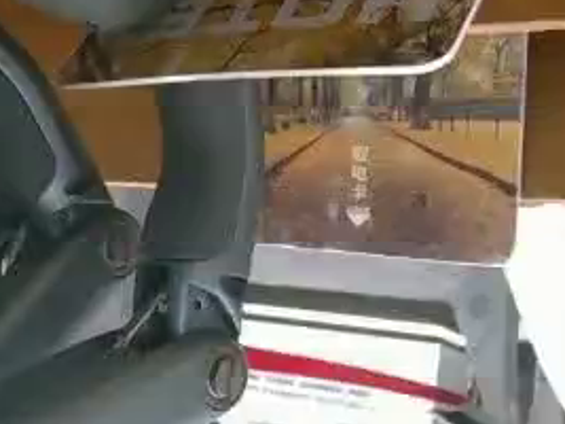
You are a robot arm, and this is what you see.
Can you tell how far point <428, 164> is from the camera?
6.4 inches
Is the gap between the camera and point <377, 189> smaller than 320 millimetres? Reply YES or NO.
YES
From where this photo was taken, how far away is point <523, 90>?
6.1 inches
